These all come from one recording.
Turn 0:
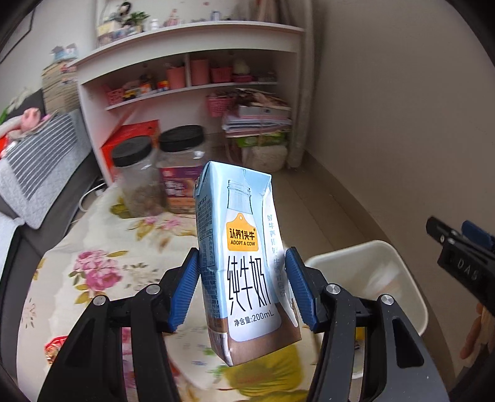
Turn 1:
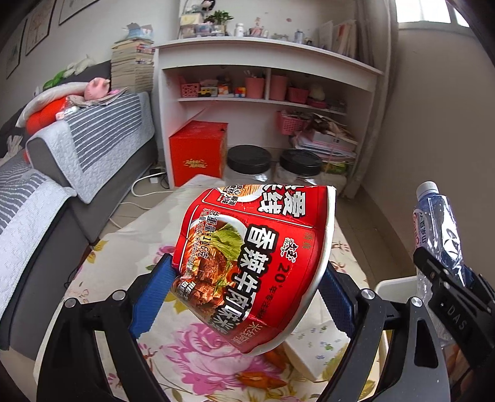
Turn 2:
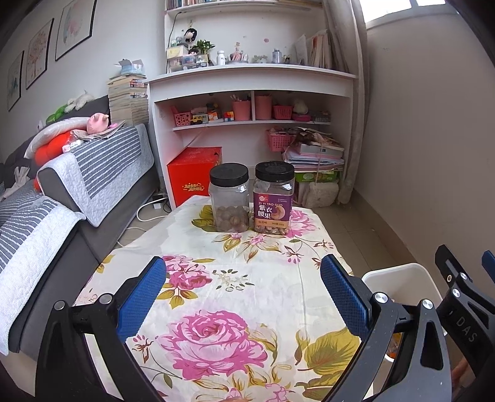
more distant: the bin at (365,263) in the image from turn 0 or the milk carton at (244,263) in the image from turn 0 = bin
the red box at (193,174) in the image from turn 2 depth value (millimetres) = 977
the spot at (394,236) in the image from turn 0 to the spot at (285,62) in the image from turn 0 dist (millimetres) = 909
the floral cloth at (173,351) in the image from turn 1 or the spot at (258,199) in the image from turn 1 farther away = floral cloth at (173,351) in the image from turn 1
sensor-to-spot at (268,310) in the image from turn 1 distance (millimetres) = 86
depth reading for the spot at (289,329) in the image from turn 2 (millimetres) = 265
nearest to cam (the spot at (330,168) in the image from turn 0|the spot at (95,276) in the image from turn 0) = spot at (95,276) in the image from turn 0
